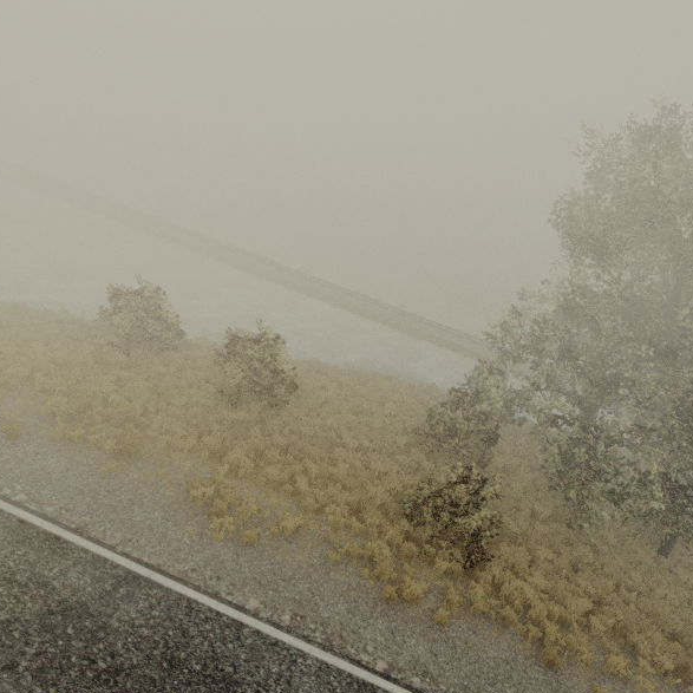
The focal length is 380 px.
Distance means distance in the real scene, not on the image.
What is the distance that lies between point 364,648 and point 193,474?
626cm

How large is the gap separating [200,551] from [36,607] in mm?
3044

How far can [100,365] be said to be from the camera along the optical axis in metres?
13.7

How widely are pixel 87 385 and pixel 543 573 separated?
1564 centimetres

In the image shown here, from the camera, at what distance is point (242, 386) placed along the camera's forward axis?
54.5 feet

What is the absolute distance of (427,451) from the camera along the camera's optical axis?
636 inches

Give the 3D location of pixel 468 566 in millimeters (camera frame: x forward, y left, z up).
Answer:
(10897, -3451, -6232)

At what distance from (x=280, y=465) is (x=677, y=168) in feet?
54.6

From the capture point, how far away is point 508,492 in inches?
579

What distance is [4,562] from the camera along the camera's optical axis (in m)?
7.25

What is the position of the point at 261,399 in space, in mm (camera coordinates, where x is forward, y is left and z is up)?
(16070, 3622, -2252)

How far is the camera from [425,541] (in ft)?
38.3

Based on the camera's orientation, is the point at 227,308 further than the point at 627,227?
Yes

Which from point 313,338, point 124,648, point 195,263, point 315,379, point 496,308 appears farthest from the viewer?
point 496,308

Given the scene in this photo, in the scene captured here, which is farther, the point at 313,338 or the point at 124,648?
the point at 313,338

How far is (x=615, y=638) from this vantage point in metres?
10.8

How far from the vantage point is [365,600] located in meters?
9.24

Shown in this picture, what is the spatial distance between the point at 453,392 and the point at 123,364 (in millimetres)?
13514

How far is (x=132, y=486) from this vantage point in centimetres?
996

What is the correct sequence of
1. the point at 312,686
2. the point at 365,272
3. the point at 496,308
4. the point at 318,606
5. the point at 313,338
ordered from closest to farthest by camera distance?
the point at 312,686 → the point at 318,606 → the point at 313,338 → the point at 365,272 → the point at 496,308

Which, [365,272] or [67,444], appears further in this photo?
[365,272]
